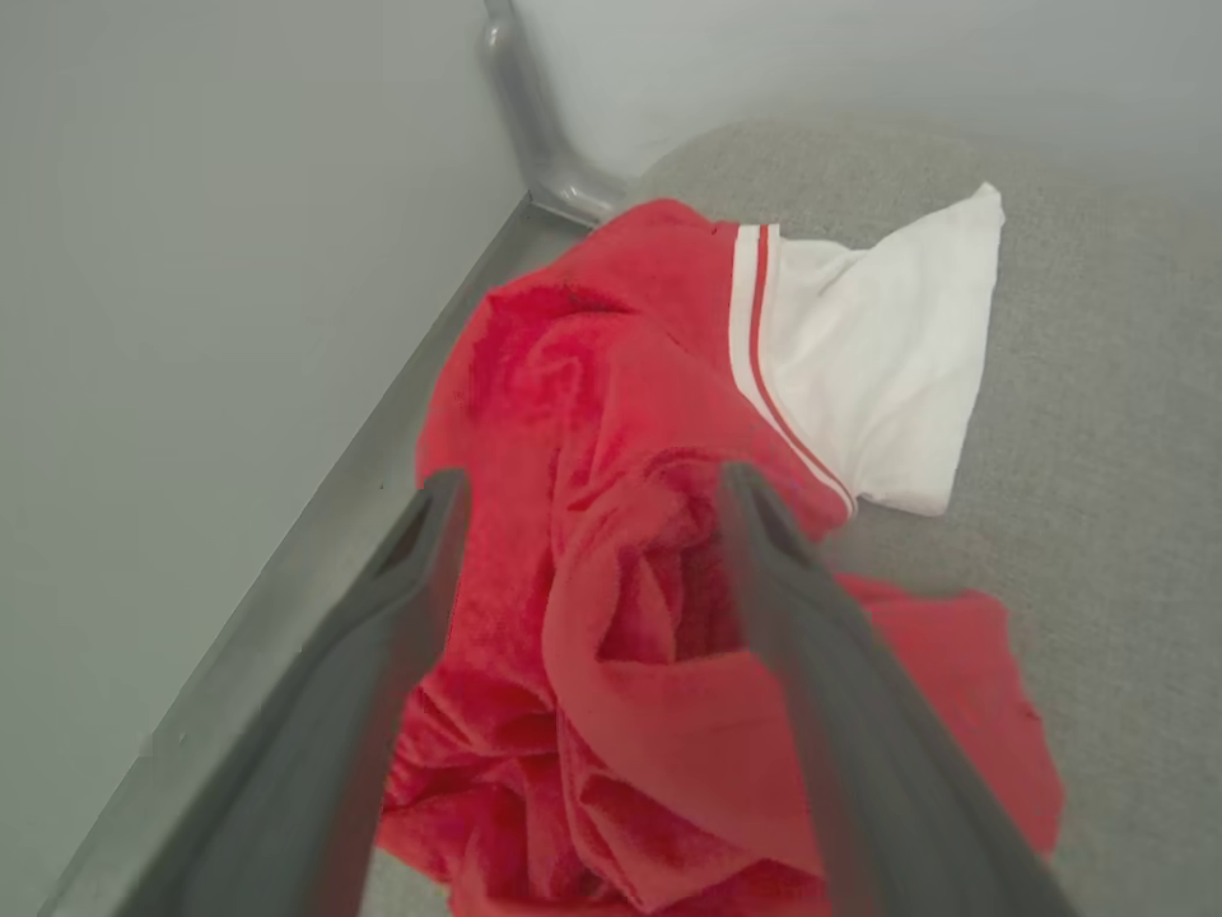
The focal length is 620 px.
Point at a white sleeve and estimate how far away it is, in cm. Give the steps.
Pixel: (882, 344)
Edge pixels: (729, 331), (984, 354)
Apparent span = sqrt((984 - 729)^2 + (354 - 331)^2) = 256 px
True span: about 9.7 cm
Depth = focal length * true span / apparent span = 620 * 9.7 / 256 = 23.5 cm
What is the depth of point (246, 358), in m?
0.428
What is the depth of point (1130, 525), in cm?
19.9
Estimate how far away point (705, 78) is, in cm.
47.6
